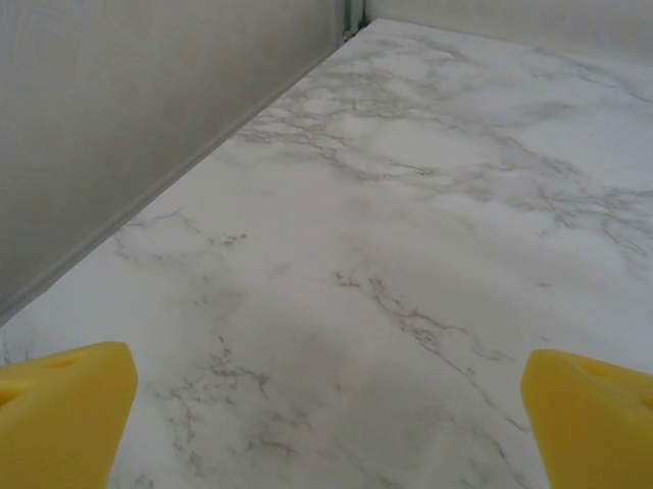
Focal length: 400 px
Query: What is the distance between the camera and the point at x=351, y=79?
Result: Around 364 mm.
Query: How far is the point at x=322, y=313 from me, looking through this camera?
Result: Around 210 mm.
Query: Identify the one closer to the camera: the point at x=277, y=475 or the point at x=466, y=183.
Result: The point at x=277, y=475.
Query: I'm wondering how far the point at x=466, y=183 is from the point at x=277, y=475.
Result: Around 204 mm.
